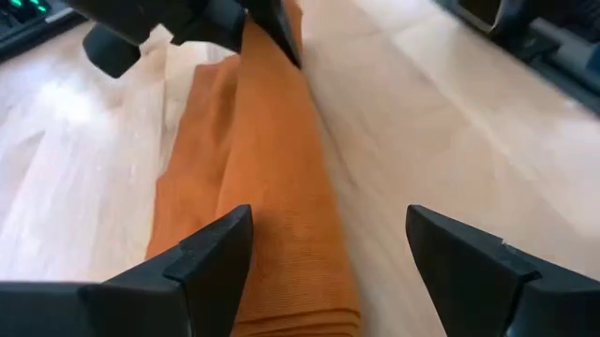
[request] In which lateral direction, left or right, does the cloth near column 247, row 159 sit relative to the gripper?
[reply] left
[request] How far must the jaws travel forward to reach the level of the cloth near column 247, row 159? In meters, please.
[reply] 0.041 m
